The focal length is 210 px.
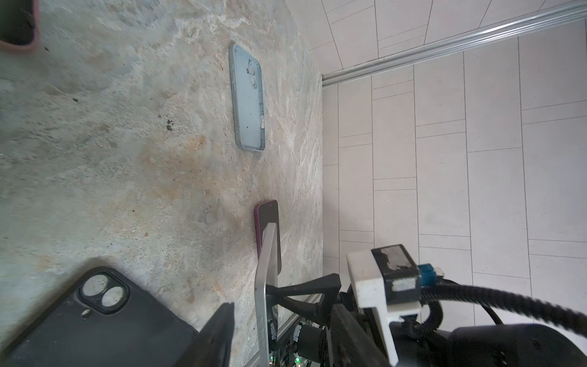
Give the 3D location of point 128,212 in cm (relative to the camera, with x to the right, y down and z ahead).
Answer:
(-14.2, 1.4, 18.8)

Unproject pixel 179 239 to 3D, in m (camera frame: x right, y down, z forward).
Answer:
(-0.118, 0.046, 0.234)

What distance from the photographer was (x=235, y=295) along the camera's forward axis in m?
0.314

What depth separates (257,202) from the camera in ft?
1.223

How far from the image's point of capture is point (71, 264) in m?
0.154

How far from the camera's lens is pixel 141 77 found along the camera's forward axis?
201mm

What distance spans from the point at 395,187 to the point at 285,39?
544 millimetres

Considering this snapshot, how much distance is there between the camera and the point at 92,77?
0.549 feet

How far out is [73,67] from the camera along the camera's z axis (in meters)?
0.157

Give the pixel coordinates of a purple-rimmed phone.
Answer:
[267, 218]

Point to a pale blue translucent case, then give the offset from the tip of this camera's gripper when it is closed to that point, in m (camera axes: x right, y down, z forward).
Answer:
(247,98), offset (-0.060, -0.206, 0.254)

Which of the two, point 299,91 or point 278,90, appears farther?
point 299,91

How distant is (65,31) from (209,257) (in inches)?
9.24

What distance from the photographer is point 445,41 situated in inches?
25.00

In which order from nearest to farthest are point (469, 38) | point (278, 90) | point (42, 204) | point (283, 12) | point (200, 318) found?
1. point (42, 204)
2. point (200, 318)
3. point (278, 90)
4. point (283, 12)
5. point (469, 38)

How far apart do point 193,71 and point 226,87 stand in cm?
5.8

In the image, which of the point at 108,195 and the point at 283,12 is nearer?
the point at 108,195

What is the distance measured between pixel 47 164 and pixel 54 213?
1.29 inches

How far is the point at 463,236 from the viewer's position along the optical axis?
2.010ft
